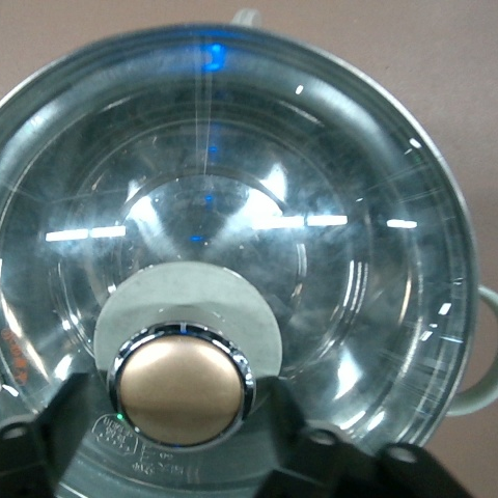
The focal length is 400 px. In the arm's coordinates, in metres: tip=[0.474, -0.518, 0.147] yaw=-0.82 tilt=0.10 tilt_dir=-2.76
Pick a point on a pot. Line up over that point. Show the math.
Pot: at (196, 213)
Where the gripper would land: (197, 298)
Gap right in the image ≈ 0.007 m
Gap up in the image ≈ 0.075 m
Image right, in the arm's axes = (cos(yaw), sin(yaw)) = (cos(-0.82), sin(-0.82)) = (0.682, -0.731)
Image up, in the arm's axes = (-sin(yaw), cos(yaw)) = (0.731, 0.682)
Move = gap right × image right + gap up × image up = 0.007 × (0.682, -0.731) + 0.075 × (0.731, 0.682) = (0.060, 0.046) m
Goal = tip + move = (0.474, -0.518) + (0.060, 0.046) = (0.534, -0.472) m
Distance to move = √(0.060² + 0.046²) = 0.076 m
Lined up already (within 0.02 m)? 0.076 ≥ 0.02, so no
